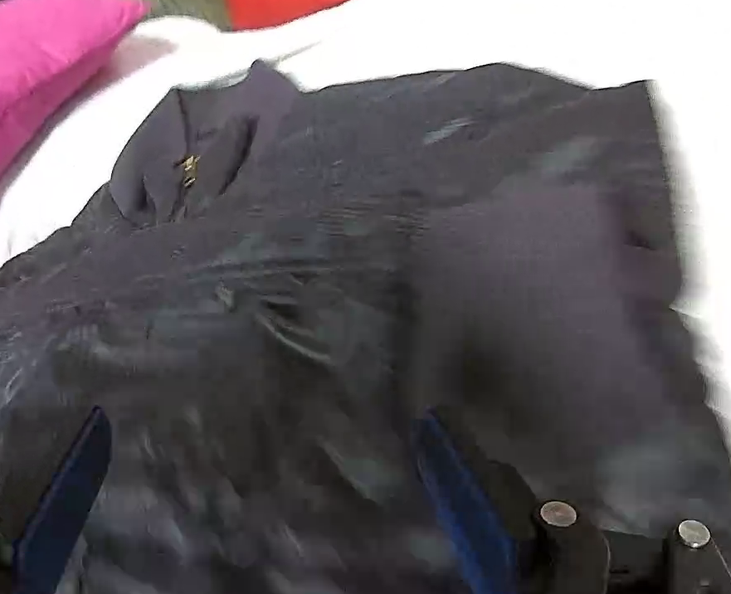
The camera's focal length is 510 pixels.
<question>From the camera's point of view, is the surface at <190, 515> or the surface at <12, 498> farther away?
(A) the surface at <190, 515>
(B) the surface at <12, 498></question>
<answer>A</answer>
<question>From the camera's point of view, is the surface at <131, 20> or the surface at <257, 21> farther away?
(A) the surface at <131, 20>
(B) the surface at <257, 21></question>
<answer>B</answer>
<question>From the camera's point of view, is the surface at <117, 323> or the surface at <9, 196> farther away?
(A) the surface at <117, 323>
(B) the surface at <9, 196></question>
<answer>B</answer>
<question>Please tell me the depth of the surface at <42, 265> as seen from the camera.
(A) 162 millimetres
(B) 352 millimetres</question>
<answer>B</answer>
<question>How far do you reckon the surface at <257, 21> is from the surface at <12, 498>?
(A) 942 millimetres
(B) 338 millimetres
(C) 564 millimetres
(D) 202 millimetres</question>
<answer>C</answer>
